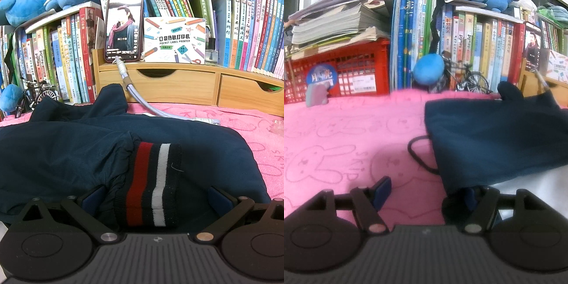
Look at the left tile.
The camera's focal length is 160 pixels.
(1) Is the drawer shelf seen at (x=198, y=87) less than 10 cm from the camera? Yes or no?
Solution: No.
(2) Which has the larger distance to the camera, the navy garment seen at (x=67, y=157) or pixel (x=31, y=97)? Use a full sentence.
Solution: Of the navy garment seen at (x=67, y=157) and pixel (x=31, y=97), the camera is farther from pixel (x=31, y=97).
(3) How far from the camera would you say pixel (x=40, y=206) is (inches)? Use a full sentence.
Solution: Seen from the camera, pixel (x=40, y=206) lies at a depth of 2.7 in.
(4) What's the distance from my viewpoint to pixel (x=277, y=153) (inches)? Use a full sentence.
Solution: Seen from the camera, pixel (x=277, y=153) lies at a depth of 7.4 in.
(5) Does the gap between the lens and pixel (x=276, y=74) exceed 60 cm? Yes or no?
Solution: No.
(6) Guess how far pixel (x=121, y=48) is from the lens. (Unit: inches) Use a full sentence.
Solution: Looking through the camera, pixel (x=121, y=48) is about 12.1 in away.
